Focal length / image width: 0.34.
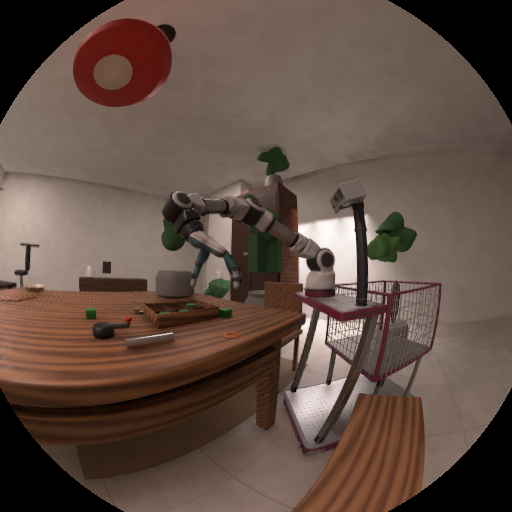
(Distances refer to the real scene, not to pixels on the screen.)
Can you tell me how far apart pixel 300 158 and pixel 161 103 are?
2.60 meters

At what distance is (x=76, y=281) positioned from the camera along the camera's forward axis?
256.0cm

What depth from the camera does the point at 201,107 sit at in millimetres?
1645

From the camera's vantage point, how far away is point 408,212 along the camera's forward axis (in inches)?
82.66

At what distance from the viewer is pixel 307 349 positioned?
0.92 metres

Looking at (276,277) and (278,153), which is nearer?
(276,277)

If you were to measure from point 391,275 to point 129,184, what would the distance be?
6.16 meters

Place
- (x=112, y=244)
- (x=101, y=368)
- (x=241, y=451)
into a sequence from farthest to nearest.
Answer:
(x=112, y=244)
(x=241, y=451)
(x=101, y=368)

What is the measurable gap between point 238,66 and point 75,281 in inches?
204.33

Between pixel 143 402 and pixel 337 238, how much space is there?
333.6 cm

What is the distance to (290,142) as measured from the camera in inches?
96.96

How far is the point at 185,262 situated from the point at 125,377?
210.90 inches

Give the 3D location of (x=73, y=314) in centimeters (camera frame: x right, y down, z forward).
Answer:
(-74.3, 23.8, 39.2)

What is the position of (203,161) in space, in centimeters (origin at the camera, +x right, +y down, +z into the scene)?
(-105.4, -189.6, 301.7)

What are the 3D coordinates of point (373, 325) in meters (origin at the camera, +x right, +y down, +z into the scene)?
(0.418, 0.248, 0.484)

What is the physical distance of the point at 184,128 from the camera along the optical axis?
201.4 cm

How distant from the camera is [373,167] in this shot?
97.82 inches

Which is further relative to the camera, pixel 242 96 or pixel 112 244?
pixel 112 244

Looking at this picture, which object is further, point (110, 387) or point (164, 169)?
point (164, 169)

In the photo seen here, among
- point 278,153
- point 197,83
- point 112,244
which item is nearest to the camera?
point 197,83

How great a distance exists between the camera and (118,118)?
1.38m

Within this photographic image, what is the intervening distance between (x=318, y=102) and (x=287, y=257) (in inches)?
87.93

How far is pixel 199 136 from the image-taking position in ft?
7.42
